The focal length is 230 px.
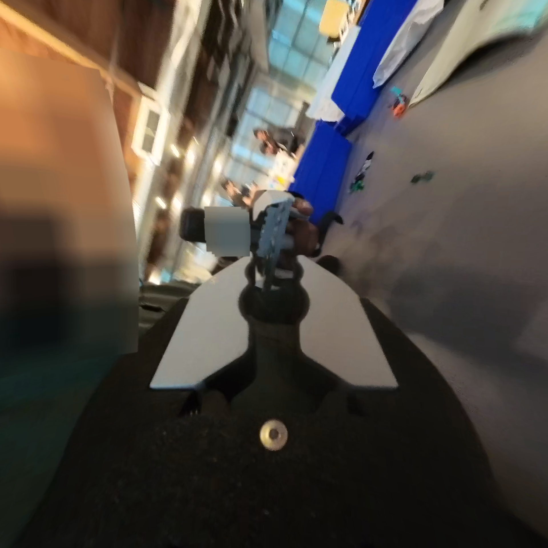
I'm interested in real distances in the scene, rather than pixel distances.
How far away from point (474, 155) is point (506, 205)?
0.070 metres

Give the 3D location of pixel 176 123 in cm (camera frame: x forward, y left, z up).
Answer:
(345.3, 146.0, 225.7)

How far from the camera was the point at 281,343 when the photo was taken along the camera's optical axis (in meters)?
0.289

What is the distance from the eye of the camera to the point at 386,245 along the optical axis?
0.256 metres

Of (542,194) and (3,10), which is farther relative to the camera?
(3,10)

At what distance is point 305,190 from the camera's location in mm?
497

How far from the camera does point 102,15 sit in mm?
2575

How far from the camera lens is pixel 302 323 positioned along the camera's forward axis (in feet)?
0.271

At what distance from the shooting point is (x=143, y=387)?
6.3 cm

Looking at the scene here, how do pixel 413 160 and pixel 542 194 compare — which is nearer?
pixel 542 194

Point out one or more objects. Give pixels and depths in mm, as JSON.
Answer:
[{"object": "edge-on plate", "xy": [274, 234], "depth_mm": 183}, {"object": "grey table", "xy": [459, 207], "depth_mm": 180}]

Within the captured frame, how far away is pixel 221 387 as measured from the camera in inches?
2.64

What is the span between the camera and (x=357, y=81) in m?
0.542

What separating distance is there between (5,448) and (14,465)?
15mm

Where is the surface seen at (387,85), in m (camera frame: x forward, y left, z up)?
(0.513, -0.253, 0.421)

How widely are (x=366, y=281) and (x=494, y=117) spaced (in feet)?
0.558

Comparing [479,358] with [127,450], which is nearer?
[127,450]

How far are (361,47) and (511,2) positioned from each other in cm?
44.1
